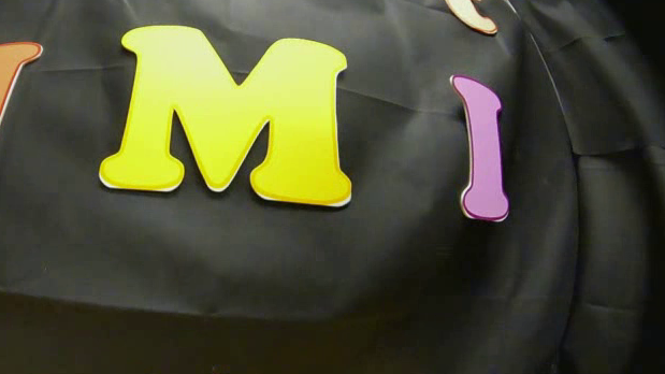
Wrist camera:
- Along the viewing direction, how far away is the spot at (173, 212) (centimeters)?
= 36.3
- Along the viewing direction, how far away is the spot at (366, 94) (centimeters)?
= 54.8
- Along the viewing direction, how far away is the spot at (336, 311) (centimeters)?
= 42.8
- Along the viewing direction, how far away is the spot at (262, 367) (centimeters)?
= 37.0
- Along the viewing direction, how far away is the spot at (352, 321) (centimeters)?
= 43.8
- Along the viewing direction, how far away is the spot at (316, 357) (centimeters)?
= 40.6
